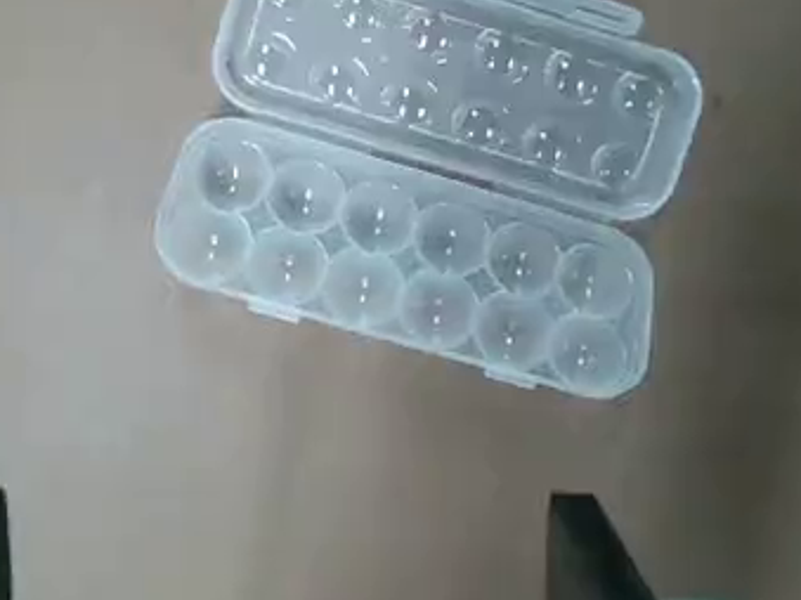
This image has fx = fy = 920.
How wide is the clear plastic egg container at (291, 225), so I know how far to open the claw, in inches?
4.3
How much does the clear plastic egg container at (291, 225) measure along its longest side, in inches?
12.4
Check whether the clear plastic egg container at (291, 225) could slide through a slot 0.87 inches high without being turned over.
No
